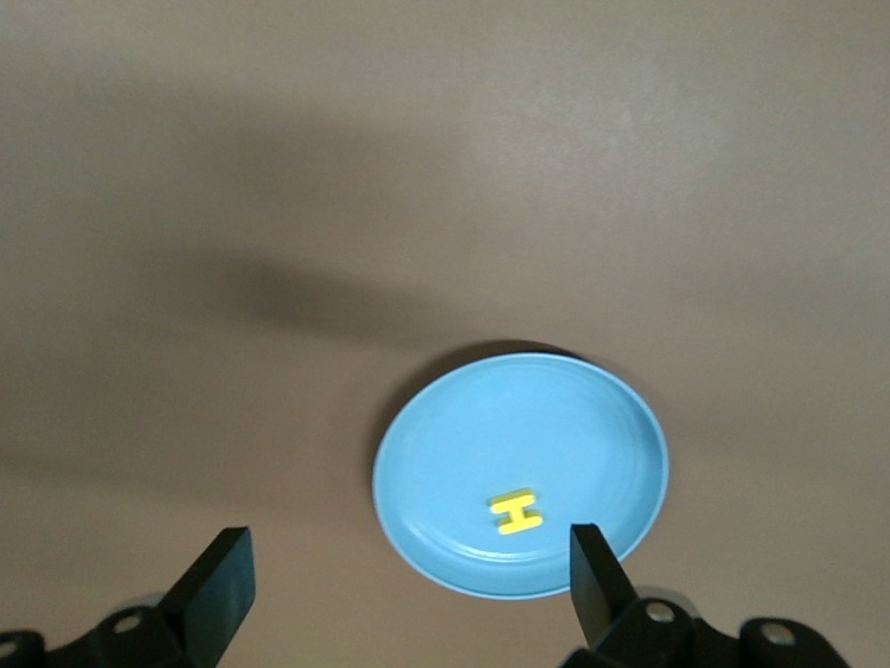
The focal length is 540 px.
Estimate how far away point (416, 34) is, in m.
0.286
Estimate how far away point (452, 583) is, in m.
0.390
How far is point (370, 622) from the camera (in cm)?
43.2
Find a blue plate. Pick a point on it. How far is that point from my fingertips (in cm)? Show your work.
Where the fingertips would meet: at (412, 532), depth ≈ 16.4 cm
Blue plate: at (523, 446), depth ≈ 37.1 cm
Ahead = object depth - fingertip depth = 37.1 - 16.4 = 20.7 cm
Right of the fingertips ≈ 6.3 cm
Down from the fingertips ≈ 1.6 cm
Total distance = √(ahead² + right² + down²) = √(20.7² + 6.3² + 1.6²) = 21.7 cm
